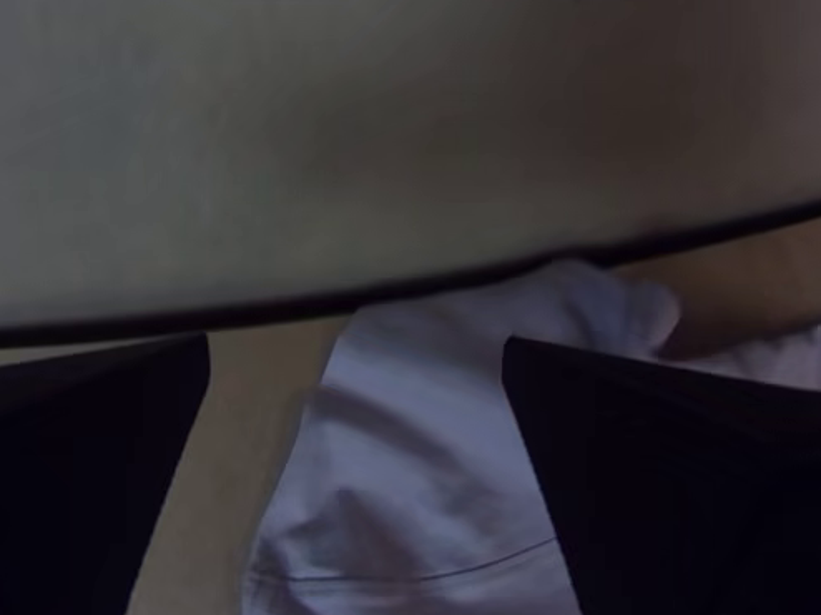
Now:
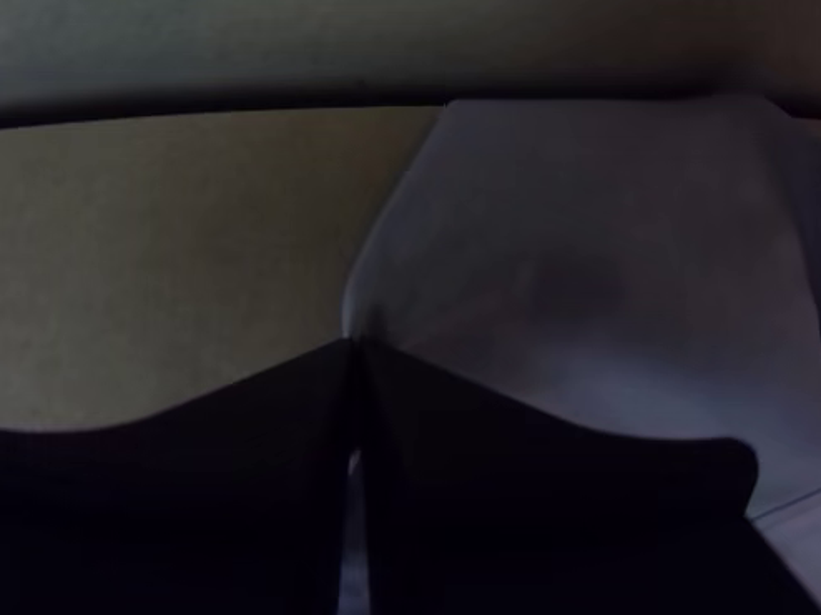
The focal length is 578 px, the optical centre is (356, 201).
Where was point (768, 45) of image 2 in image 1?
[574, 230]
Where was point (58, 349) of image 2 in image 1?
hidden
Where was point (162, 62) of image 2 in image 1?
[186, 297]
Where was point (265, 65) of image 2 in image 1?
[249, 295]
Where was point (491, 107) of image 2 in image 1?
[382, 313]
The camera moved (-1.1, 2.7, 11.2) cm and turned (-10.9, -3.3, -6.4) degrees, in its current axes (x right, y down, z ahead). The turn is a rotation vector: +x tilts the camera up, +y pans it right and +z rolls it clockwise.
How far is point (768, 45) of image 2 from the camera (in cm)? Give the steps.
Match in image 1: (574, 230)
Lens distortion: too large to triangulate
Depth by eye ≈ 14.3 cm
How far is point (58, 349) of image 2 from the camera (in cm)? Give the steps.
Match in image 1: hidden, so can't triangulate
Depth by eye ≈ 12.0 cm
